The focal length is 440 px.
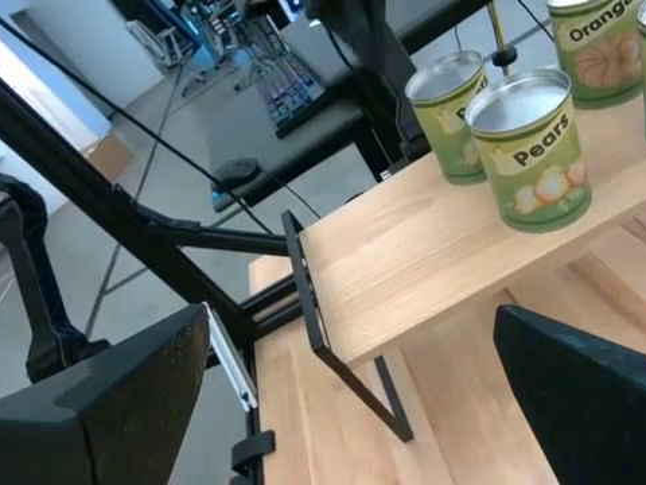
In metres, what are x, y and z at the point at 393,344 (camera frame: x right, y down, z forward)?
(0.055, 0.079, 0.342)

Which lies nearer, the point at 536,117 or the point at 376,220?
the point at 536,117

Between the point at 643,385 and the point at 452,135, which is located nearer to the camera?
the point at 643,385

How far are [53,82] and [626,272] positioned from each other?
19.521 ft

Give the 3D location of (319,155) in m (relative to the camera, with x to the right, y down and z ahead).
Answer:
(-0.007, -0.167, 0.845)

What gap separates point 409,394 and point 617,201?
268mm

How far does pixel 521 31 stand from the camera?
8.386 ft

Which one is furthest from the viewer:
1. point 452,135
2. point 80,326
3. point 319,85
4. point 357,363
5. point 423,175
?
point 80,326

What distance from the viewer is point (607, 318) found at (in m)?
0.413

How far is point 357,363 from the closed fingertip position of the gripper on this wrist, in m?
0.249

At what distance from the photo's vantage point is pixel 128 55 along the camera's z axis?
16.983 ft

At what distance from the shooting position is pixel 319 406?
511 millimetres

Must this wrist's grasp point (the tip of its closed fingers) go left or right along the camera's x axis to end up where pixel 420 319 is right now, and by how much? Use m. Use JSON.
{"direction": "right", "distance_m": 0.066}

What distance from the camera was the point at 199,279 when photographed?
1.865 ft

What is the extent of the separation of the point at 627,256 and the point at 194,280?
1.609 feet

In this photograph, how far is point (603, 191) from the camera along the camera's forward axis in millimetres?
332

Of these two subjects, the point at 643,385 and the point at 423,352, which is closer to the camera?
the point at 643,385

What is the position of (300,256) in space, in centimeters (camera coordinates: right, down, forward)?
(-2.1, 1.3, 41.8)

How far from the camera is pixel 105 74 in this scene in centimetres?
520.3

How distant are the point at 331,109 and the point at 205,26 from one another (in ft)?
15.479

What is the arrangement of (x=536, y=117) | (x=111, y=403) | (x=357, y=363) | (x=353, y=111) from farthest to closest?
(x=353, y=111)
(x=357, y=363)
(x=536, y=117)
(x=111, y=403)

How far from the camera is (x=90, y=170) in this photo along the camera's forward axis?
46.6 centimetres

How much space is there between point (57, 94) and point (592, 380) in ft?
19.748

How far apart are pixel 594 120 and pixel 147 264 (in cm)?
49.1

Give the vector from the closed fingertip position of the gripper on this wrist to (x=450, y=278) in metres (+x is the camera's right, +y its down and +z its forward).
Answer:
(0.092, 0.009, 0.241)

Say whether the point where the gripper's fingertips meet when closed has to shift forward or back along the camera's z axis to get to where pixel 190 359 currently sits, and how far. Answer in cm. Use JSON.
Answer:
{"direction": "back", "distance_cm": 1.7}

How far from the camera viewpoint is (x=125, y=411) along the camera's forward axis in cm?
6.7
